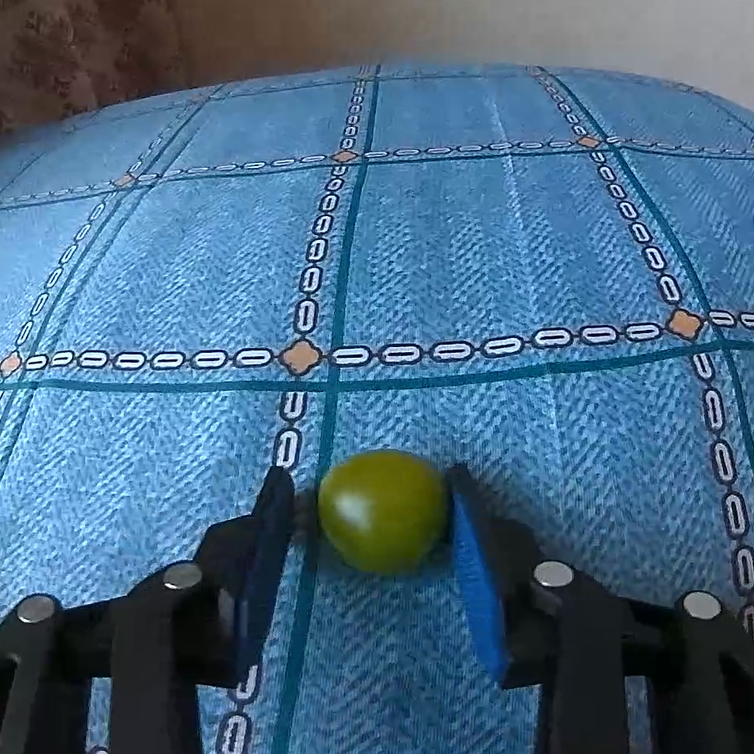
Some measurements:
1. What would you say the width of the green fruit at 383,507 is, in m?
Roughly 0.029 metres
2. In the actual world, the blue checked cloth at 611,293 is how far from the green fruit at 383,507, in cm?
Roughly 10.8 centimetres
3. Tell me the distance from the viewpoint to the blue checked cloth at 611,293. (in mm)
Roughly 157 millimetres
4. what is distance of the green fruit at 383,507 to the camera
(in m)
Roughly 0.105 metres
